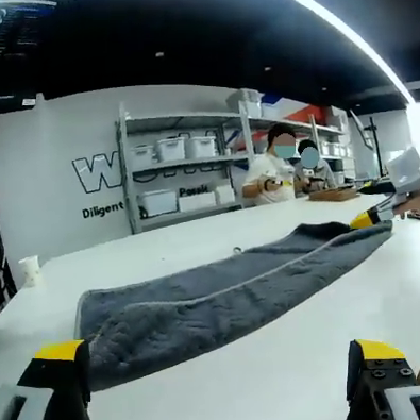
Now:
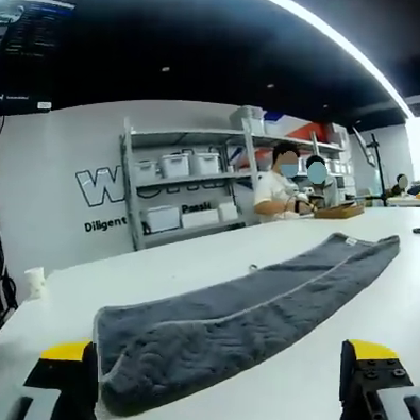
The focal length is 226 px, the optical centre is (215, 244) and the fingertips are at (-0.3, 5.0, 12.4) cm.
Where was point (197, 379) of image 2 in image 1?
[161, 357]
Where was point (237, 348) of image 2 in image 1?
[203, 330]
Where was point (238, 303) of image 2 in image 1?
[213, 285]
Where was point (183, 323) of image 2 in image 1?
[154, 305]
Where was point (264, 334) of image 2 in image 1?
[230, 317]
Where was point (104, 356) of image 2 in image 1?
[84, 337]
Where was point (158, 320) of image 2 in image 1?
[133, 302]
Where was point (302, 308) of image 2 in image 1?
[273, 292]
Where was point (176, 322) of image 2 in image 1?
[148, 303]
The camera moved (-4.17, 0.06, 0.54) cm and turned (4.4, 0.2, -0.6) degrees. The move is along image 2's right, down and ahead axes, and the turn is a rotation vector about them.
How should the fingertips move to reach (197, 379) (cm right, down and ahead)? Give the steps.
Same point in image 1: (161, 357)
Lens distortion: too large to triangulate
Depth ~ 19.3 cm
Right of the camera ~ -1.8 cm
Down from the camera ~ 13.1 cm
From the fingertips = (right, down, depth) - fingertips = (-1.8, 13.1, 19.3) - (-0.3, 5.0, 12.4) = (-1.5, 8.1, 6.9) cm
Would closing now pinch that exact spot? no
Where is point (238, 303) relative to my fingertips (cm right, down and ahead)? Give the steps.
Same point in image 1: (213, 285)
Lens distortion: small
Corrected for the turn = (213, 285) rotated by (-4.4, -0.2, 0.6) degrees = (212, 303)
Parallax in x = 212 - 238 = -26 px
Pixels from centre = 212 - 215 = -3 px
Depth = (focal length * move right - pixels from centre * move ahead) / parallax = (226 * (-4.17) - (-3) * 0.54) / (-26) = (-942.42 - (-1.62)) / (-26) = -940.8 / (-26) = 36.2 cm
Right of the camera ~ 3.8 cm
Down from the camera ~ 9.6 cm
From the fingertips = (right, down, depth) - fingertips = (3.8, 9.6, 36.2) - (-0.3, 5.0, 12.4) = (4.1, 4.6, 23.8) cm
Would closing now pinch that exact spot? no
